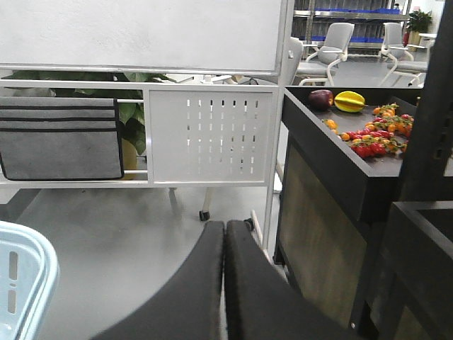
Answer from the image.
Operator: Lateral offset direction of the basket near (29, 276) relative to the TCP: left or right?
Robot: Left
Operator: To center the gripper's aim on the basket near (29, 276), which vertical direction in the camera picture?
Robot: Down
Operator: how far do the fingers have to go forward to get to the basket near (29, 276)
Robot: Around 17.1 centimetres
